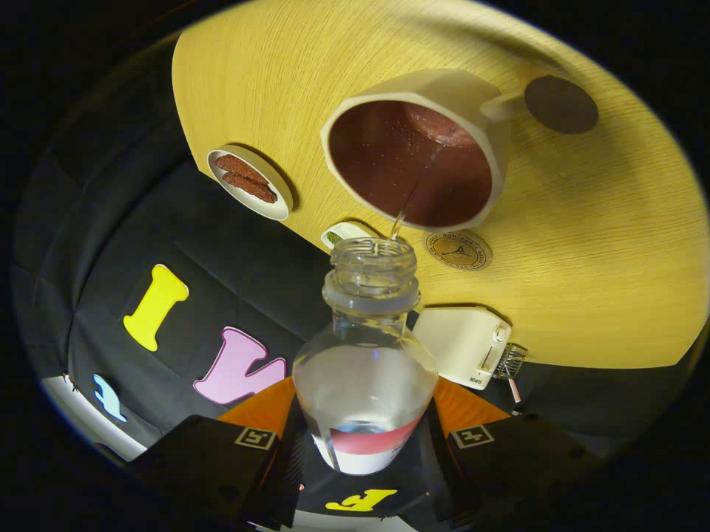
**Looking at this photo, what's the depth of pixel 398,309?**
79 millimeters.

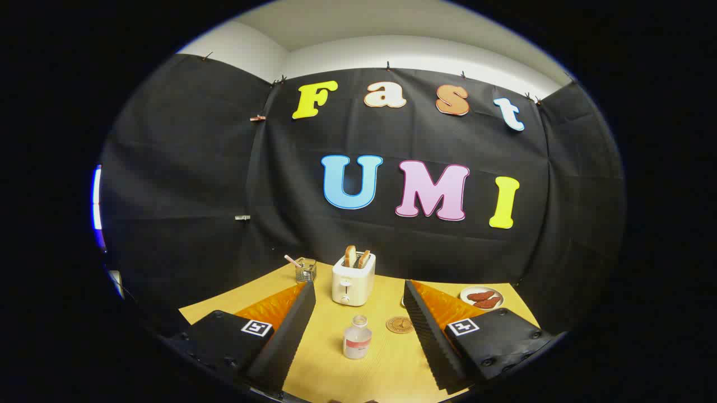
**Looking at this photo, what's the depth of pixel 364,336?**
277 millimeters.

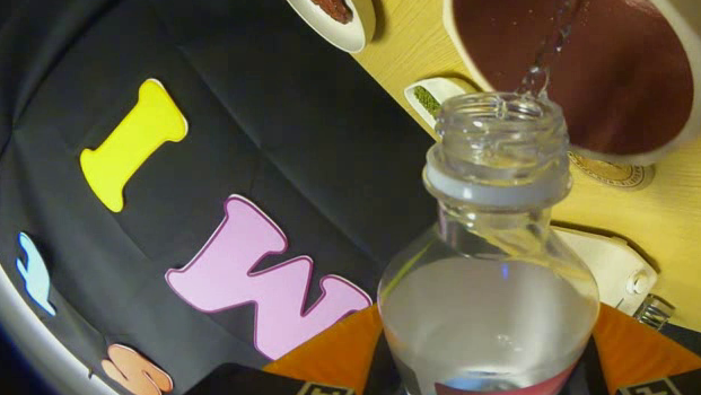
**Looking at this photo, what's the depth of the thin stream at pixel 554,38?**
112 millimeters.

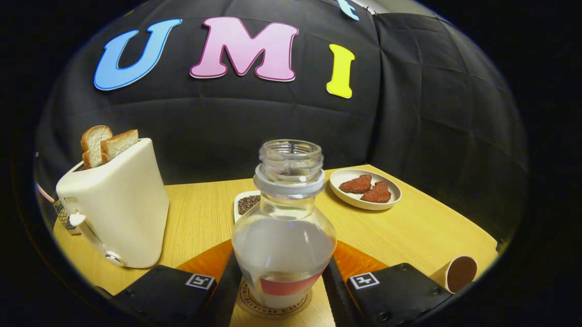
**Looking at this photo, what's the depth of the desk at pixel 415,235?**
251 millimeters.

